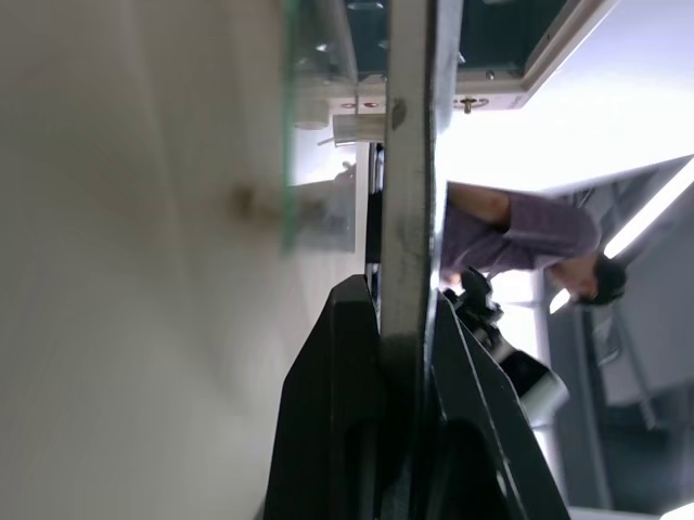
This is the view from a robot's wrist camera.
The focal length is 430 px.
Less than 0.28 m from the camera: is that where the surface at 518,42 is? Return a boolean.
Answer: False
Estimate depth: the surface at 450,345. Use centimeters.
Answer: 6.9 cm
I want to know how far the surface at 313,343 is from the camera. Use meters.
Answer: 0.073 m
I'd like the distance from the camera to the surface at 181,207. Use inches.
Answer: 6.7 in
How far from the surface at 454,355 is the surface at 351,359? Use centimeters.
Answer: 1.6 cm
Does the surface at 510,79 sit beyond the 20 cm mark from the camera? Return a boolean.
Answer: True
